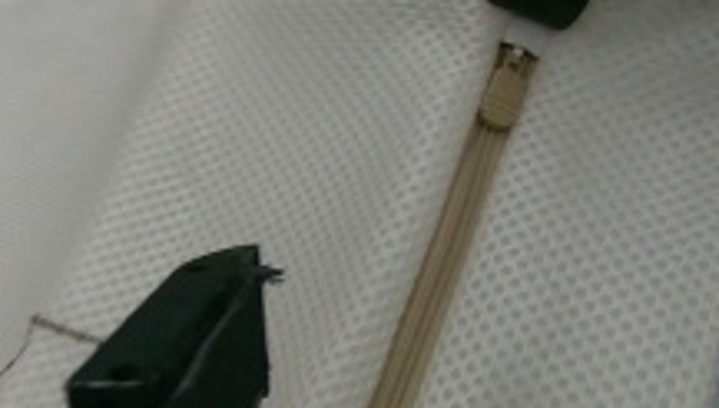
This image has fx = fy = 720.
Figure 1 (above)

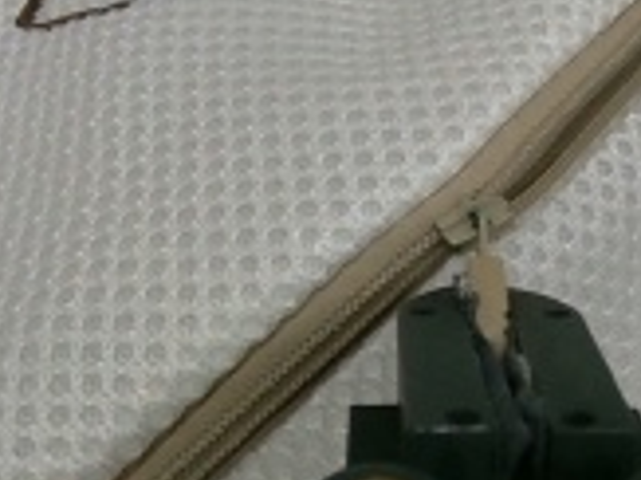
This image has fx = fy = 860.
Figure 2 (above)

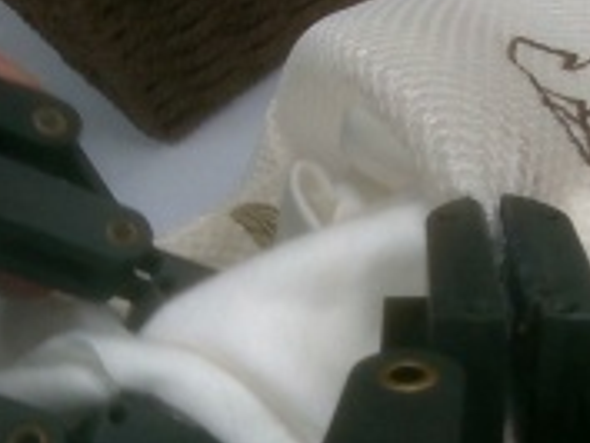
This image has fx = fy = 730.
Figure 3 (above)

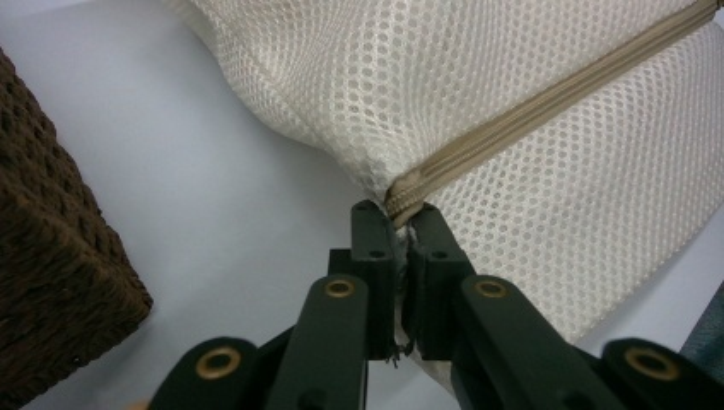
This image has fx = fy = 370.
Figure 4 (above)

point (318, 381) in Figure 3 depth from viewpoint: 118 millimeters.
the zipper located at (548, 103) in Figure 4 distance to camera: 125 millimeters.
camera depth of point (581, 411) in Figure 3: 71 millimeters.
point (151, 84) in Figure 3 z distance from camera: 279 millimeters.
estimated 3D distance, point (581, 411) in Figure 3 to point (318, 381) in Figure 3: 54 millimeters.
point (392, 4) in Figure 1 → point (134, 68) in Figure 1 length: 175 millimeters.
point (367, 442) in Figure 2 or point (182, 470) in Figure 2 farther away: Point (182, 470) in Figure 2.
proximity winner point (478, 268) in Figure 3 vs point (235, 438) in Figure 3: Point (478, 268) in Figure 3.
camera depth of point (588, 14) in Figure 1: 195 millimeters.
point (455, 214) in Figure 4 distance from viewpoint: 106 millimeters.
